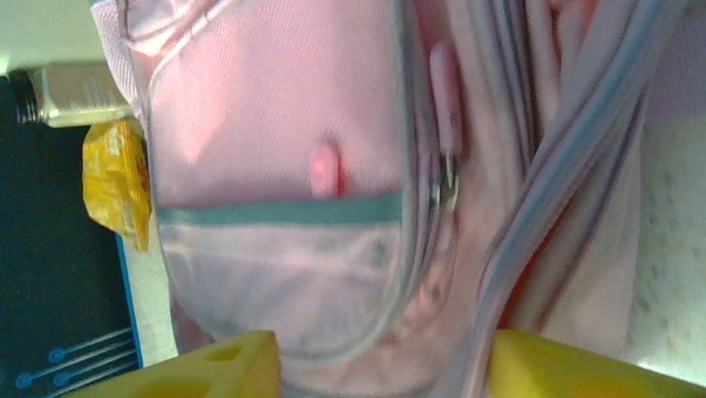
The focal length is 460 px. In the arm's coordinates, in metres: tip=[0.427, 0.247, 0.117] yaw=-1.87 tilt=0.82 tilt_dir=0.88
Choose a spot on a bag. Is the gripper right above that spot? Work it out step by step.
Bag: at (384, 90)
Spot straight below the gripper: (517, 279)
Error right in the image ≈ -0.053 m
Error up in the image ≈ 0.054 m
Image right, in the arm's axes = (cos(yaw), sin(yaw)) = (cos(-1.87), sin(-1.87)) = (-0.295, -0.956)
Image up, in the arm's axes = (-sin(yaw), cos(yaw)) = (0.956, -0.295)
Move = error right · image right + error up · image up = -0.053 · (-0.295, -0.956) + 0.054 · (0.956, -0.295) = (0.067, 0.035) m
Target = tip + move = (0.427, 0.247) + (0.067, 0.035) = (0.494, 0.282) m
Distance to move = √(0.067² + 0.035²) = 0.076 m
Lined up (within 0.02 m)? 0.076 ≥ 0.02, so no
